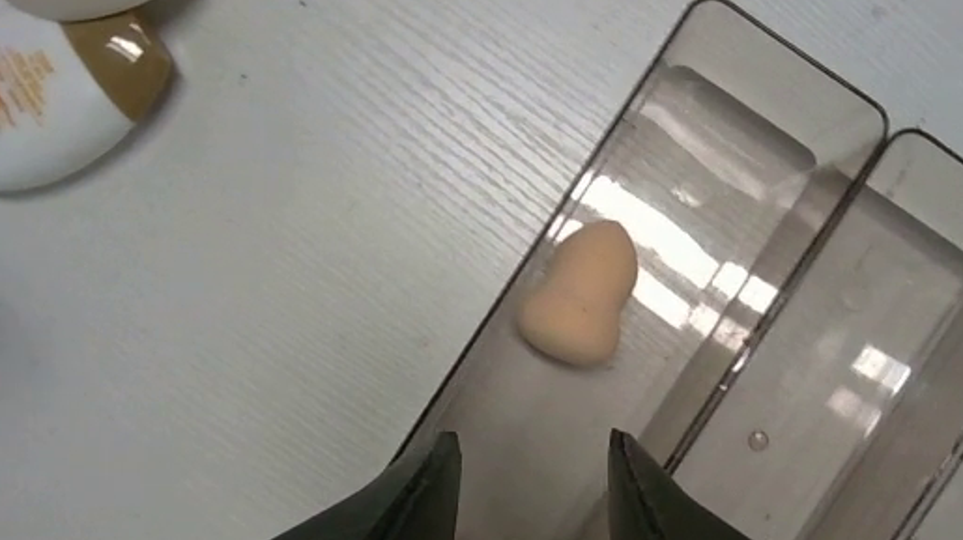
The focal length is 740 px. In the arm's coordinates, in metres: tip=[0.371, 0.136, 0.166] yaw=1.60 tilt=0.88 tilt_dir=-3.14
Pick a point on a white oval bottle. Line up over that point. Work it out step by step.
White oval bottle: at (58, 94)
Spot straight below the gripper: (537, 404)
Error right in the image ≈ -0.178 m
Error up in the image ≈ 0.115 m
Image right, in the arm's axes = (cos(yaw), sin(yaw)) = (cos(1.60), sin(1.60)) = (-0.029, 1.000)
Image up, in the arm's axes = (-sin(yaw), cos(yaw)) = (-1.000, -0.029)
Move = error right × image right + error up × image up = -0.178 × (-0.029, 1.000) + 0.115 × (-1.000, -0.029) = (-0.110, -0.181) m
New position = tip + move = (0.371, 0.136) + (-0.110, -0.181) = (0.261, -0.045) m
Distance to move = √((-0.110)² + (-0.181)²) = 0.212 m
Lined up before the move (within 0.02 m)? 0.212 ≥ 0.02, so no
